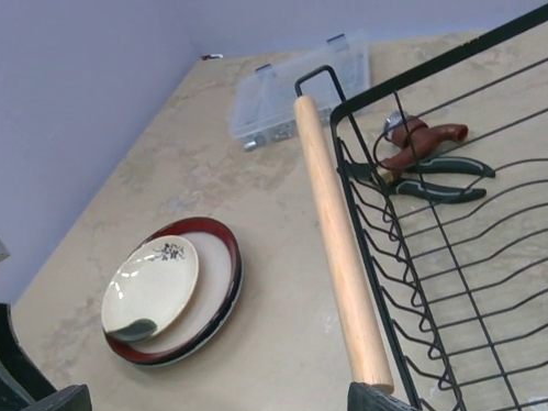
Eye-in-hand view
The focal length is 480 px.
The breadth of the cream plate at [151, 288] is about 15.3 cm.
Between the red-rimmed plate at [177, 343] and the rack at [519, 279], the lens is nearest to the rack.
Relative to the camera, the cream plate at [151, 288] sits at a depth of 61.5 cm.
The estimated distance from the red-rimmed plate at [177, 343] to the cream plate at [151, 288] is 10.4 cm.
